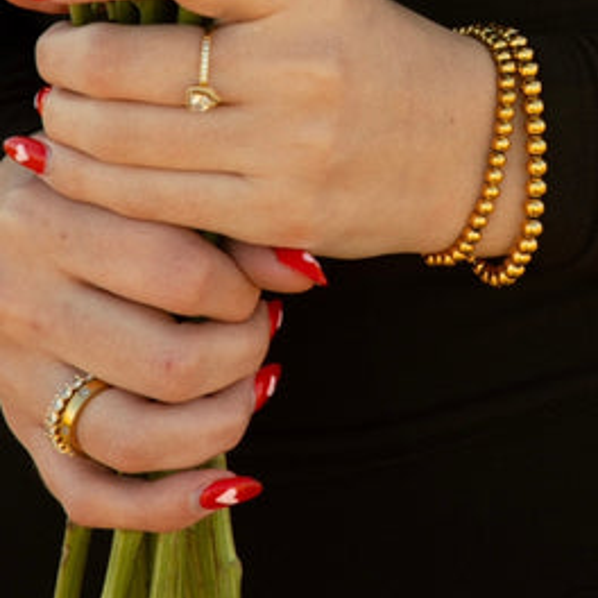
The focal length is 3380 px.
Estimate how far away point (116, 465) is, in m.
0.835
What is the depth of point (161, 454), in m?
0.833
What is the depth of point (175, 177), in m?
0.821
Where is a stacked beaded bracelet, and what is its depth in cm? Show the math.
Pixel: (497, 157)
Opposite edges: (494, 284), (517, 32)
Apparent size = sqrt((517 - 494)^2 + (284 - 32)^2) = 253 px
Real size: about 6.5 cm
Distance from the camera = focal length * real size / apparent size = 3380 * 6.5 / 253 = 86.8 cm
